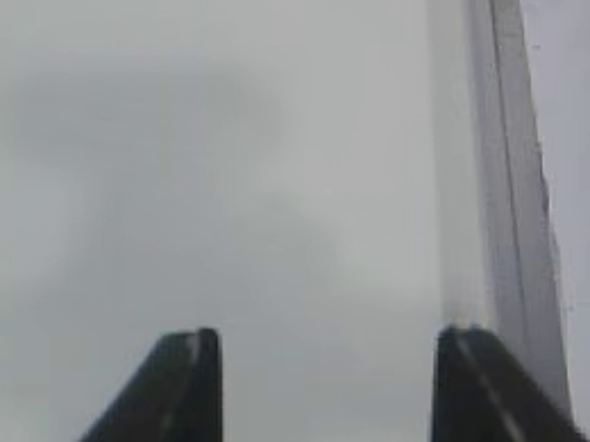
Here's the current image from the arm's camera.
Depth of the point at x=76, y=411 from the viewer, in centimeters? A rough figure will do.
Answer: 38 cm
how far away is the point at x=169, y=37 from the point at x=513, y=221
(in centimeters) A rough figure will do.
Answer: 17 cm
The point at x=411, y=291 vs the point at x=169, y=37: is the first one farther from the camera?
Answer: no
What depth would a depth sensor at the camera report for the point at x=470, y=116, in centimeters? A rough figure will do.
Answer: 43 cm
